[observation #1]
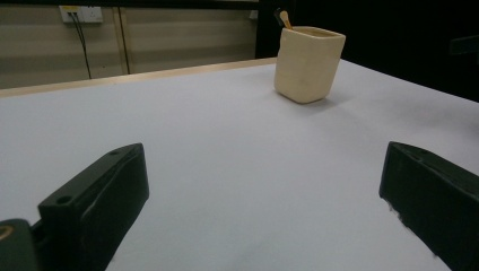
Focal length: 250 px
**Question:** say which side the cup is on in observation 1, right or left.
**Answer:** right

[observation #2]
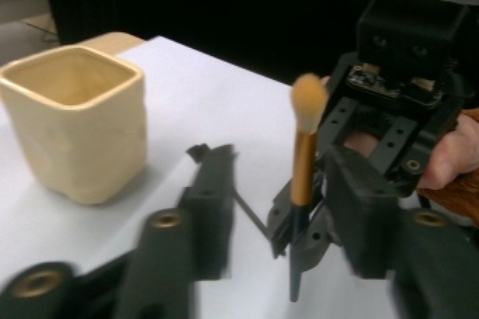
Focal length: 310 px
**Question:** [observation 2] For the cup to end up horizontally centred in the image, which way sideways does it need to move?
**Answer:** right

